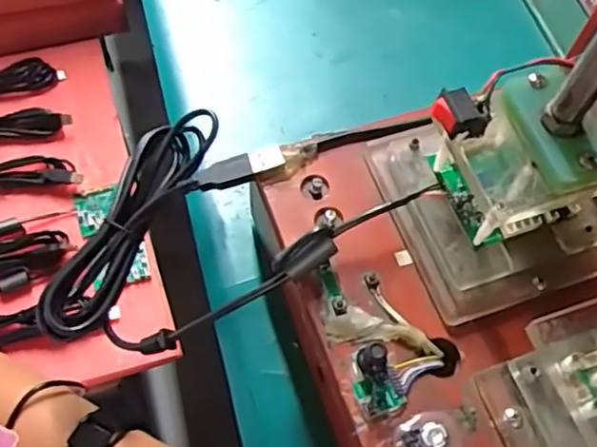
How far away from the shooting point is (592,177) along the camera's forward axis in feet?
0.95

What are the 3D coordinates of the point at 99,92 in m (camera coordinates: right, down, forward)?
(-0.248, -0.163, 0.799)

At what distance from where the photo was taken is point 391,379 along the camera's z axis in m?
0.31

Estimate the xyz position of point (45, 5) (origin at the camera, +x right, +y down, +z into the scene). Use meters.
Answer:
(-0.314, -0.271, 0.797)

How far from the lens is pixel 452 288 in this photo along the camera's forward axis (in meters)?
0.32

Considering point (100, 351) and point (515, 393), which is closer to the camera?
point (515, 393)

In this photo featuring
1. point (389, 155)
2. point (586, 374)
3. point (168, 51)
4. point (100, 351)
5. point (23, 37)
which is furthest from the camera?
point (23, 37)

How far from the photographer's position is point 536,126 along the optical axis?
0.29 meters

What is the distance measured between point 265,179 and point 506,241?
0.434 feet

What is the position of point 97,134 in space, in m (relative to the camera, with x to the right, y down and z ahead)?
(-0.239, -0.106, 0.766)

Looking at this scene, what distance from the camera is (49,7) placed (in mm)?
801

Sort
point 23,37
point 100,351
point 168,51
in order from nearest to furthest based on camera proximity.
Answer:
point 168,51, point 100,351, point 23,37

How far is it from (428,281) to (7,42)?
0.70 metres

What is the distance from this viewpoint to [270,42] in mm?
516

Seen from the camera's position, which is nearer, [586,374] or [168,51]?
[586,374]

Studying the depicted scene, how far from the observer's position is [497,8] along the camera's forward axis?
0.54 m

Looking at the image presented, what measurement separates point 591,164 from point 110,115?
615 mm

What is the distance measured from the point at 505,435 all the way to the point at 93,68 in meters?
0.70

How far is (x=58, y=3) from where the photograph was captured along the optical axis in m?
0.80

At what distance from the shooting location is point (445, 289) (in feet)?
1.08

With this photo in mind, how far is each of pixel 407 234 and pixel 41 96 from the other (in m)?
0.60

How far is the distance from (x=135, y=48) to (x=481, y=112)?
1.23 m
